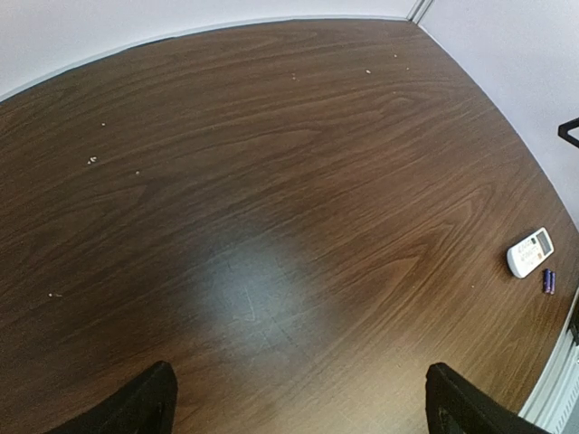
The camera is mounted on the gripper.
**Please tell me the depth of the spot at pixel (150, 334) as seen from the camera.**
Roughly 8.7 inches from the viewpoint.

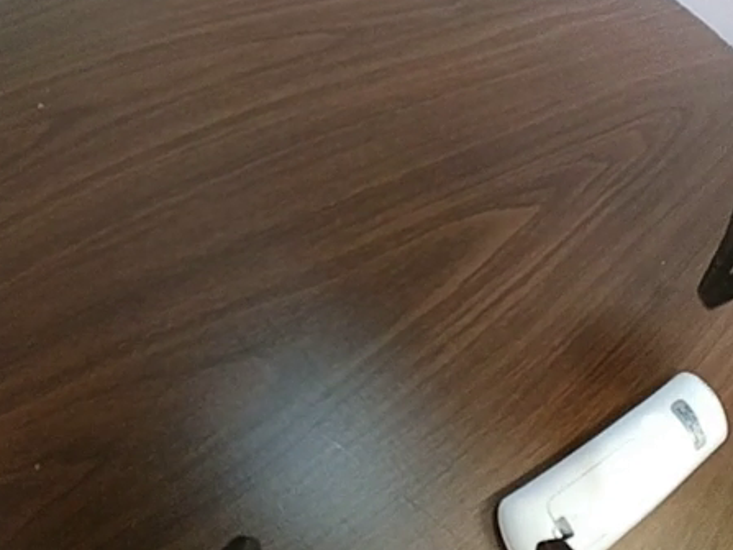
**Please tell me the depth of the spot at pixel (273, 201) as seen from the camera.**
Roughly 11.1 inches from the viewpoint.

